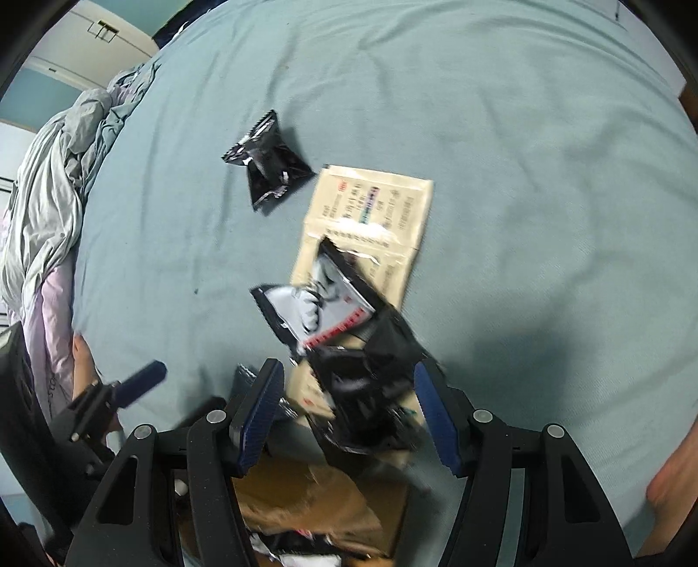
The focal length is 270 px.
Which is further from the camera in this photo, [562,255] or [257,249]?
[257,249]

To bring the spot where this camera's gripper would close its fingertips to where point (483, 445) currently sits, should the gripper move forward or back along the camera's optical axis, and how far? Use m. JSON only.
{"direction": "back", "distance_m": 0.068}

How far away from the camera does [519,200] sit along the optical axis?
13.2 cm

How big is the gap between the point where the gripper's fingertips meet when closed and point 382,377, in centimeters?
2.6

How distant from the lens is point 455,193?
5.73 inches

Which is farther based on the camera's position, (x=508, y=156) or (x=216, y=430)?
(x=508, y=156)

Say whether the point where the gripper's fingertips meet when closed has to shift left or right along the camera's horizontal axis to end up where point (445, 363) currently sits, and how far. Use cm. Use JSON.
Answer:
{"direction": "right", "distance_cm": 5.5}

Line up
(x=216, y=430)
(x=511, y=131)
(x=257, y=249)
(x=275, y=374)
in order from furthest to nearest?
(x=257, y=249) > (x=511, y=131) > (x=275, y=374) > (x=216, y=430)

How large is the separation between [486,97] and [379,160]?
0.309 ft

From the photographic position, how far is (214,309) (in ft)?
0.66

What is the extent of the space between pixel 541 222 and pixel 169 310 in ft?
0.99

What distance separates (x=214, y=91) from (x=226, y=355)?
302 millimetres

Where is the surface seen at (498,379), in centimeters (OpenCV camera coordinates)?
(8.7, 5.0, 13.8)

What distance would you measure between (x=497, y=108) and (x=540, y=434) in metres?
0.19

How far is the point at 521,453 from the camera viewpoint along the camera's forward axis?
60 mm

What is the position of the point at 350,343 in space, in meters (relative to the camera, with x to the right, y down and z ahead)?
(0.000, 0.028, 0.157)

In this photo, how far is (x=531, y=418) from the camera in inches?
5.01

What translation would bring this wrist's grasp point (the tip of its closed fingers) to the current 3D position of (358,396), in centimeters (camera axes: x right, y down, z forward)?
(0.4, 2.1, 1.8)

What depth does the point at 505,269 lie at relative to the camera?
0.14 meters

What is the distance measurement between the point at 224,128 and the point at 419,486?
0.34 metres

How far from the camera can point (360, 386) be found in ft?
0.48

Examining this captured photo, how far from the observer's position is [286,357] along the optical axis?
182 millimetres

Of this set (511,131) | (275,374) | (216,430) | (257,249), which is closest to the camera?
(216,430)

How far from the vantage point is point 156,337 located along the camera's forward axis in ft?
0.75

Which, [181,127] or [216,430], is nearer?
[216,430]

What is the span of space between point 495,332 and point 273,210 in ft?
0.55

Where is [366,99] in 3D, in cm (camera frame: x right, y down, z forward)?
(1.3, -14.4, 16.6)
